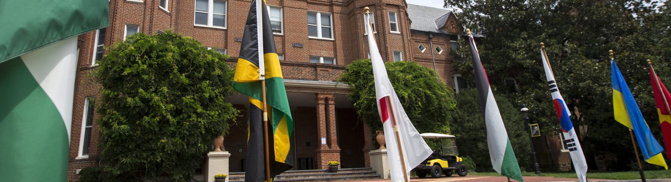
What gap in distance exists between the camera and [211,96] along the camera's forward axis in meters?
14.4

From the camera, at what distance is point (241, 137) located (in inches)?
826

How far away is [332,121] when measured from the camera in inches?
719

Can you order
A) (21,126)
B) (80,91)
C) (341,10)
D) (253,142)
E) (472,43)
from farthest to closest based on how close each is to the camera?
(341,10)
(80,91)
(472,43)
(253,142)
(21,126)

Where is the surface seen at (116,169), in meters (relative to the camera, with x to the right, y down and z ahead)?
(-6.87, 2.46, 12.57)

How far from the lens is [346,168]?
74.0ft

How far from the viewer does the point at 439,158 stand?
58.1ft

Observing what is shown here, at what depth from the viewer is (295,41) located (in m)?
22.6

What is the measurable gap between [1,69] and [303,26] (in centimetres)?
2189

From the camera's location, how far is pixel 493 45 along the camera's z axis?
28568mm

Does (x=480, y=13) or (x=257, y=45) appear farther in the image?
(x=480, y=13)

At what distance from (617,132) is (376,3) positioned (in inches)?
612

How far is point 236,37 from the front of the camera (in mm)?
21311

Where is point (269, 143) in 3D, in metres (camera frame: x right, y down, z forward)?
(-0.72, 0.58, 4.52)

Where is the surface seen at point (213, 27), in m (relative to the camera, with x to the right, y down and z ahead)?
(-6.29, -3.28, 21.08)

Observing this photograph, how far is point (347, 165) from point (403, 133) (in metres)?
17.6

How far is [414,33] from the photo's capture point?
2878 cm

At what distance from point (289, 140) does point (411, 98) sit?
14.8 m

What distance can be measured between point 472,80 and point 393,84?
10683 millimetres

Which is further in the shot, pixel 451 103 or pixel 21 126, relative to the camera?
pixel 451 103

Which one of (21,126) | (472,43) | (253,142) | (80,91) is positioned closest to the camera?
(21,126)

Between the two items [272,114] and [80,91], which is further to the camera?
[80,91]

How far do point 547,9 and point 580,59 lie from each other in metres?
3.93
